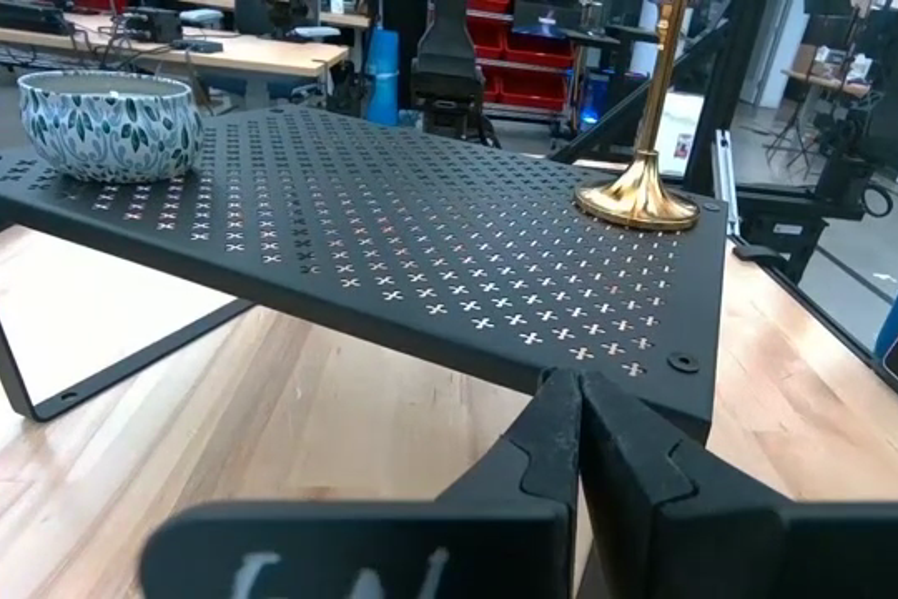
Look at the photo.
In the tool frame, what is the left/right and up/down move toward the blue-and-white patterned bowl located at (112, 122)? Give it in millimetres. left by 175 millimeters, then up by 51 millimeters
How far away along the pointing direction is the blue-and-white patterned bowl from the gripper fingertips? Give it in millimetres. 123 millimeters
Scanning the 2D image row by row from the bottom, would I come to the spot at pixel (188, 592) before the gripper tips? yes
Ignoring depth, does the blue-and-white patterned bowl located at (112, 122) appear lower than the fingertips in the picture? no
